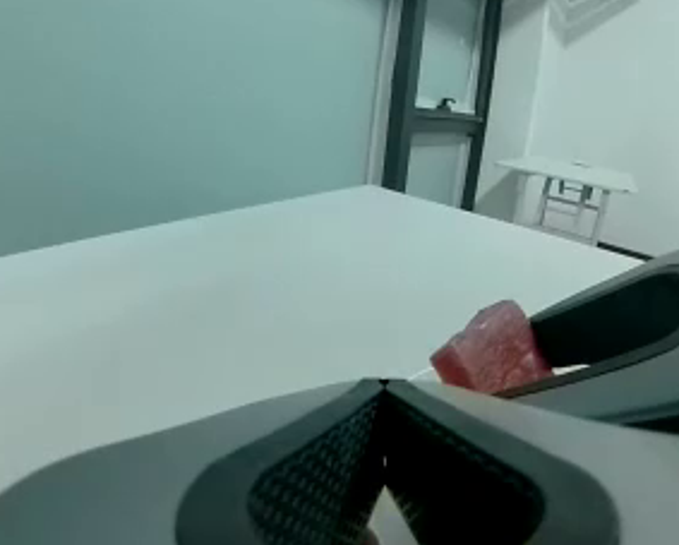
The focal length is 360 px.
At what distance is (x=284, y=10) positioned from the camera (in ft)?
2.559

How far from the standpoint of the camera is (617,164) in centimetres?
209.0

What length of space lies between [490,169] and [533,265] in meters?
1.672

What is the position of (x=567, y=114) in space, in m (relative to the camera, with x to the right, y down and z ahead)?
(1.688, -1.147, 2.197)

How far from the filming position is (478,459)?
7.5 centimetres

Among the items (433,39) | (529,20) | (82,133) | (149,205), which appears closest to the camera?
(82,133)

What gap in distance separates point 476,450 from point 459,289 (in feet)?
1.024

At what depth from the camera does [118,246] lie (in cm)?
37.8

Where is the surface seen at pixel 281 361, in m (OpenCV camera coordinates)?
(-0.040, 0.062, 0.256)

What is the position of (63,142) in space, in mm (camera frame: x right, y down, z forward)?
(-514, -216, 568)

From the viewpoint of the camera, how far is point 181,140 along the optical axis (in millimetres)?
743

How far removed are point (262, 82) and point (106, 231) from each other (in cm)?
50.6

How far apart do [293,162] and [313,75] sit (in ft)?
0.843

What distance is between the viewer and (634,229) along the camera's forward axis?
85.31 inches

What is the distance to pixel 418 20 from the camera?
1.031 meters

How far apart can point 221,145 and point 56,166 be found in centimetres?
36.8

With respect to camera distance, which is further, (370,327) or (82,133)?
(82,133)

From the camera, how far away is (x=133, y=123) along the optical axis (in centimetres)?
65.2

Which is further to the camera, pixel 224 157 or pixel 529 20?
pixel 529 20

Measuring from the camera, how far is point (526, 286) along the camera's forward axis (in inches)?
15.17

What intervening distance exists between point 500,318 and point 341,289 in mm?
215

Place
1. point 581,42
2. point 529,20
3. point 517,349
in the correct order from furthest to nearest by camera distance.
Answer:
point 581,42 > point 529,20 > point 517,349
